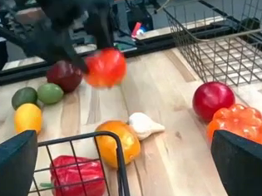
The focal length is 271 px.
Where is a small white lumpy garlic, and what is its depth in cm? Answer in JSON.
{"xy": [146, 125], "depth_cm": 44.8}
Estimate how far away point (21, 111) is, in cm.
52.4
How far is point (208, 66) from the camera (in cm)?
63.3
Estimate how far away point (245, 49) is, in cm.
67.4
